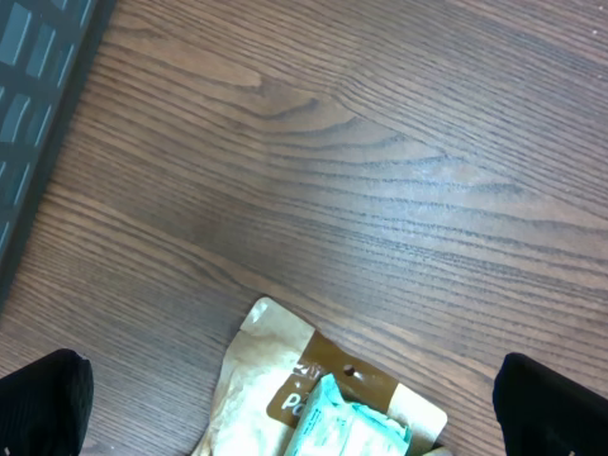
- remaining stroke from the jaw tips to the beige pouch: 13.3 centimeters.
